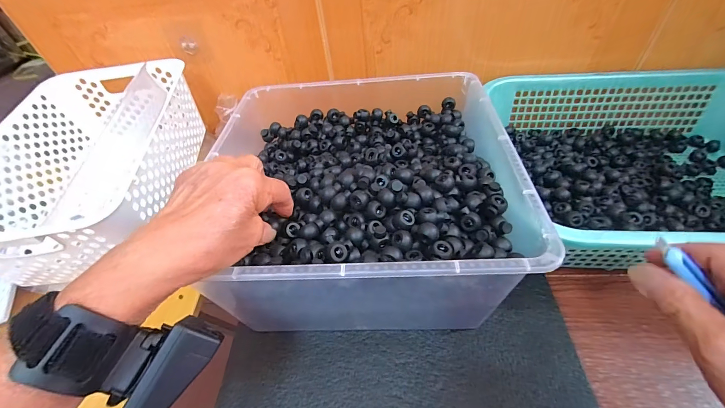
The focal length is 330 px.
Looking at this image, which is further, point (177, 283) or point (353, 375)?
point (353, 375)

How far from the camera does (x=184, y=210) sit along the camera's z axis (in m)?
0.208

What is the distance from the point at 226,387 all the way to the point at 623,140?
60.0cm

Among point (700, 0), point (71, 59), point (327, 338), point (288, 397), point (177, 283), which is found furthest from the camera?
point (71, 59)

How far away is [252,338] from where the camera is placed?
342 mm

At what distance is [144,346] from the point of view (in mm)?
187

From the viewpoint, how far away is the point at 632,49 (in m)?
0.450

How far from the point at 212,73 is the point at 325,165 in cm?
30.2

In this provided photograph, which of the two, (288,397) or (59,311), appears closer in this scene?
(59,311)

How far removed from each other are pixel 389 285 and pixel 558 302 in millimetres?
217

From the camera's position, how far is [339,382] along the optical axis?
1.008 ft

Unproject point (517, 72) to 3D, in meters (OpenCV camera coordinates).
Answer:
(0.228, -0.193, 0.479)

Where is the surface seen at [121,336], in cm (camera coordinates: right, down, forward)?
(-12.8, 7.0, 17.3)

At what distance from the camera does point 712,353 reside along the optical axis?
0.175m

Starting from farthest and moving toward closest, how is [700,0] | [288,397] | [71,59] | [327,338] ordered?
[71,59]
[700,0]
[327,338]
[288,397]

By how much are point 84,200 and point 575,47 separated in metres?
0.738

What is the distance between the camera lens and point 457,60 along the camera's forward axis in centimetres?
47.8

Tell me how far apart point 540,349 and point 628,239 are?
0.428ft

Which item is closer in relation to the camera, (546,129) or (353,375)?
(353,375)

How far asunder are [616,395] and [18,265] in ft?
1.927

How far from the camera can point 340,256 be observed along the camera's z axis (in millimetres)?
266

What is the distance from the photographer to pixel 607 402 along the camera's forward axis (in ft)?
0.940

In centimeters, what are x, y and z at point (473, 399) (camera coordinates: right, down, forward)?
(9.9, 17.3, 28.9)
